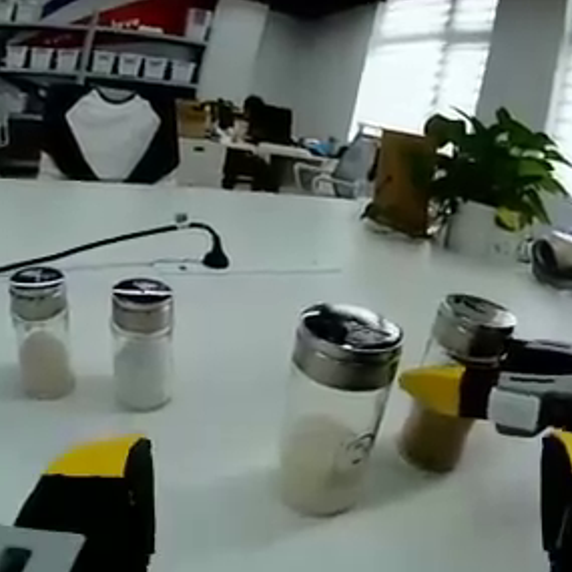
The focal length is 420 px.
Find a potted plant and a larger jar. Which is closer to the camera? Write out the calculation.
Potted plant: at (498, 171), depth ≈ 90.0 cm
Larger jar: at (338, 406), depth ≈ 19.4 cm
Depths: 19.4 < 90.0
Closer to the camera: larger jar
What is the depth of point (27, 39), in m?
3.242
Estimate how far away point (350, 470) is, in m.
0.209
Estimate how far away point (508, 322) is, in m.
0.263
